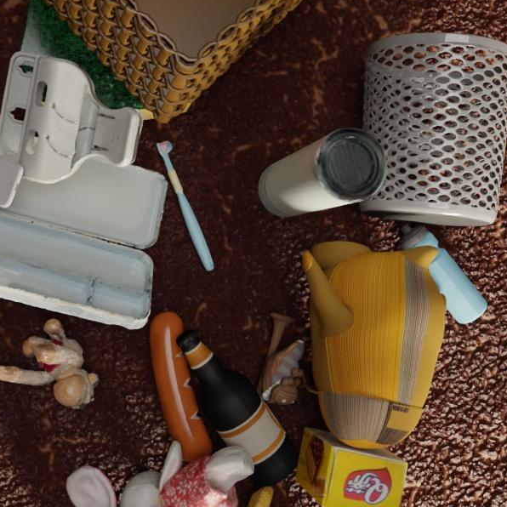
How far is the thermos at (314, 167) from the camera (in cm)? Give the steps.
Opposite edges: (264, 207), (382, 149)
Physical size across the view ≈ 13.2 cm
Size in pixels = √((382 - 264)² + (207 - 149)²) = 131 px
Focal length ≈ 780 px
Distance from the camera = focal length · physical size / size in pixels = 780 · 13.2 / 131 = 78.6 cm
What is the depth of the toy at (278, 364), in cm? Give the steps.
Opposite edges: (291, 317), (275, 404)
Physical size across the view ≈ 9.7 cm
Size in pixels = √((291 - 275)² + (404 - 317)²) = 88 px
Distance from the camera = focal length · physical size / size in pixels = 780 · 9.7 / 88 = 86.0 cm
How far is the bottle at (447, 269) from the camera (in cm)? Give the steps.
Opposite edges: (404, 225), (476, 319)
Physical size across the view ≈ 13.5 cm
Size in pixels = √((476 - 404)² + (319 - 225)²) = 118 px
Distance from the camera = focal length · physical size / size in pixels = 780 · 13.5 / 118 = 89.2 cm
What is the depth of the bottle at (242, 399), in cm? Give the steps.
Opposite edges: (181, 334), (285, 478)
Physical size across the view ≈ 18.8 cm
Size in pixels = √((285 - 181)² + (478 - 334)²) = 178 px
Distance from the camera = focal length · physical size / size in pixels = 780 · 18.8 / 178 = 82.4 cm
